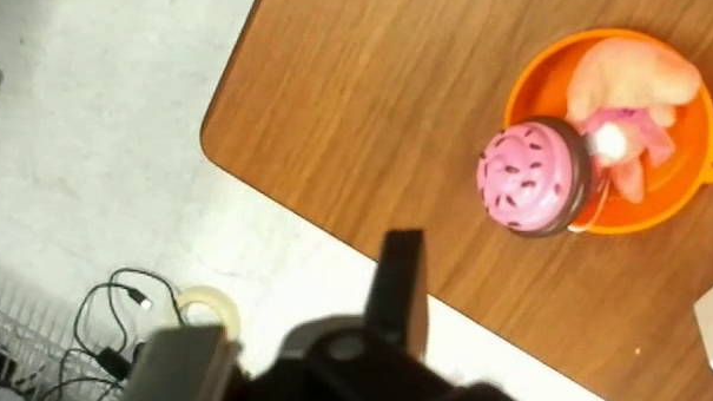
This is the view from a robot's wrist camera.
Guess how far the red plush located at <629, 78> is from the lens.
approximately 322 mm

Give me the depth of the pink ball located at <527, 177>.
approximately 322 mm

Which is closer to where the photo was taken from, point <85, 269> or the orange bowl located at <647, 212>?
the orange bowl located at <647, 212>

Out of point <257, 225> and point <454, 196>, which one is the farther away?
point <257, 225>

